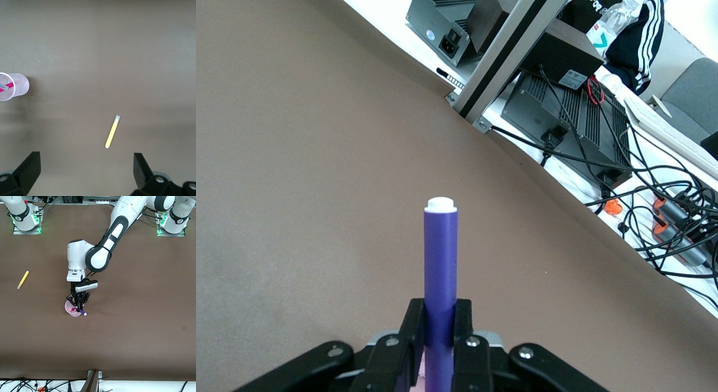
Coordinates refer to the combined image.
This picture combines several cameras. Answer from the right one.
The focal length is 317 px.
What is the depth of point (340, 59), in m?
0.392
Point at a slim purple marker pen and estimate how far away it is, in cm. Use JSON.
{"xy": [439, 286], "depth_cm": 14.0}
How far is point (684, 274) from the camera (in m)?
0.483
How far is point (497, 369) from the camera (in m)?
0.108
